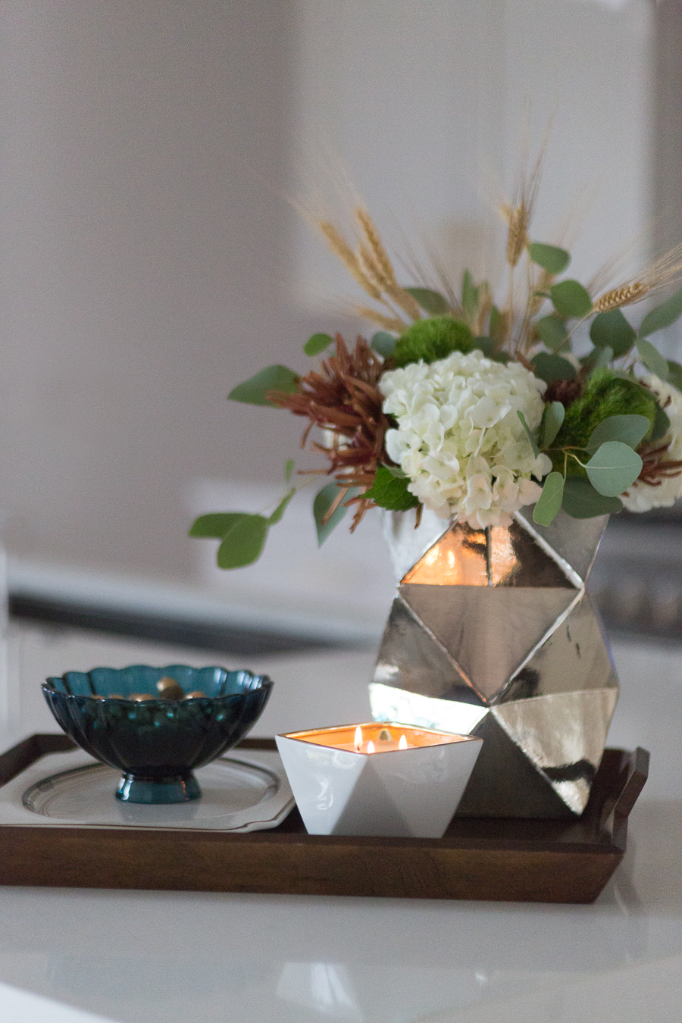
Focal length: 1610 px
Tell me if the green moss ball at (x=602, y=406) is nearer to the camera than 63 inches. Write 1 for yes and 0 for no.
1

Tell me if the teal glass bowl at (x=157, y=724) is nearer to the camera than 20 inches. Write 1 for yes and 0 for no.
0

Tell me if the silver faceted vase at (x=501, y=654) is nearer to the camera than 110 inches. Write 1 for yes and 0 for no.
1

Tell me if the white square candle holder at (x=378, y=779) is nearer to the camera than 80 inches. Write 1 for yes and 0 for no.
1

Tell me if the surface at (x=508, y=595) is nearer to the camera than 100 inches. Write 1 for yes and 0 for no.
1

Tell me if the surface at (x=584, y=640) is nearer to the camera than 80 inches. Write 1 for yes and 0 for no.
1

